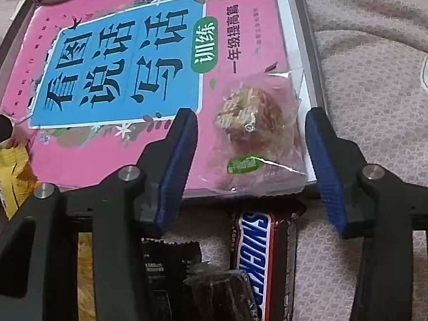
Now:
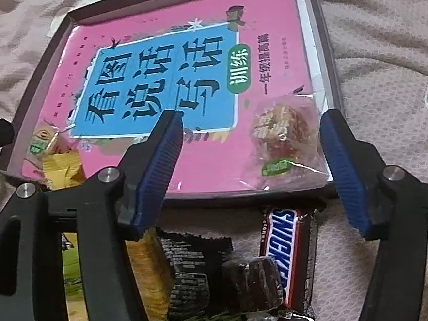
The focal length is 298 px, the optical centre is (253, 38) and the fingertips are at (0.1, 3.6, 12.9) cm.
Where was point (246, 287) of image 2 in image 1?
[210, 309]
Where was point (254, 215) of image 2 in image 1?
[221, 218]
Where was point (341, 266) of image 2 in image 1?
[327, 278]
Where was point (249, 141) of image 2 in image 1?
[213, 130]
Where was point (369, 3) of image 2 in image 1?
out of view
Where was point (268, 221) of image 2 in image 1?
[238, 227]
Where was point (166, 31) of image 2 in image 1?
[128, 6]
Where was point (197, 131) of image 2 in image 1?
[157, 118]
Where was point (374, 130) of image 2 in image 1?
[362, 115]
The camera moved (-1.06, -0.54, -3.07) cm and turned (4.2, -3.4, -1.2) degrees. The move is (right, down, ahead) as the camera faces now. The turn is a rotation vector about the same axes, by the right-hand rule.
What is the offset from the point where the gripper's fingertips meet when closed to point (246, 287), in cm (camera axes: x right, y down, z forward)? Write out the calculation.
In image 1: (210, 309)
Lens distortion: too large to triangulate
Depth by eye ~ 10.3 cm
Right of the camera ~ -0.3 cm
Down from the camera ~ 11.6 cm
Offset = (right, down, depth) - fingertips = (-0.3, 11.6, 10.3) - (0.1, 3.6, 12.9) = (-0.4, 8.0, -2.6) cm
Between the fingers? no
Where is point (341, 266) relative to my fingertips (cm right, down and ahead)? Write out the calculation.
In image 1: (327, 278)
Lens distortion: significant, but it mostly cancels in the depth
Without the rotation = (327, 278) rotated by (-4.2, 3.4, 1.2) degrees = (346, 323)
Parallax in y = 323 - 266 = 57 px
Pixels from centre = 323 - 38 = 285 px
Depth = (focal length * move down - pixels from centre * move ahead) / parallax = (298 * (-0.54) - 285 * (-3.07)) / 57 = (-160.92 - (-874.95)) / 57 = 714.03 / 57 = 12.5 cm
Right of the camera ~ 5.0 cm
Down from the camera ~ 12.8 cm
Offset = (right, down, depth) - fingertips = (5.0, 12.8, 12.5) - (0.1, 3.6, 12.9) = (4.9, 9.2, -0.4) cm
Between the fingers? no
